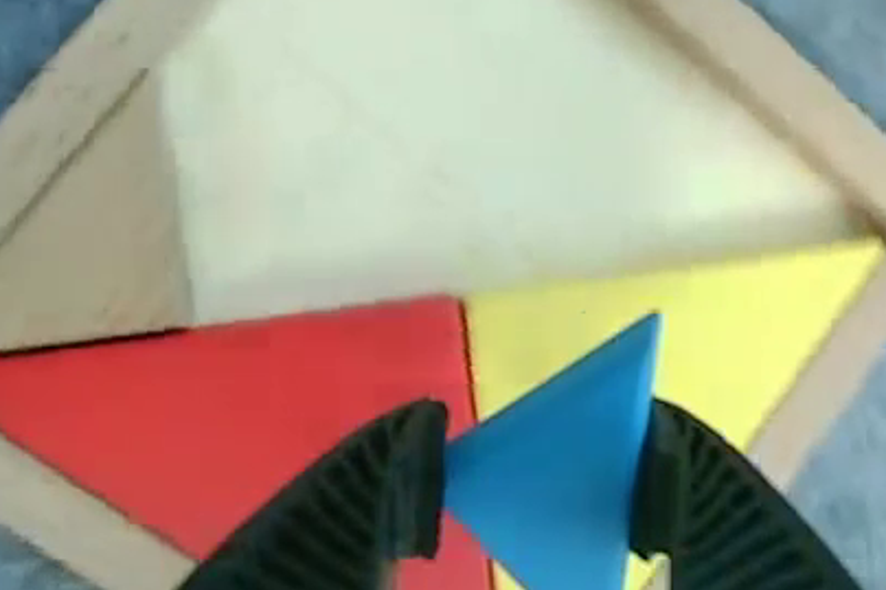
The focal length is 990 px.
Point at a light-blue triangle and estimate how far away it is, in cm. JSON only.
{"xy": [558, 496], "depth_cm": 10.8}
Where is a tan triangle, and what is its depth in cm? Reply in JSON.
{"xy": [66, 255], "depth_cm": 12.6}
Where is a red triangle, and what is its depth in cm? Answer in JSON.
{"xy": [224, 422], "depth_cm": 13.2}
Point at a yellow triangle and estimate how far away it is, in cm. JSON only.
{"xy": [751, 321], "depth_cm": 15.3}
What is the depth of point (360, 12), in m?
0.142
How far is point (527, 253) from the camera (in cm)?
15.0
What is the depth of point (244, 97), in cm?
13.8
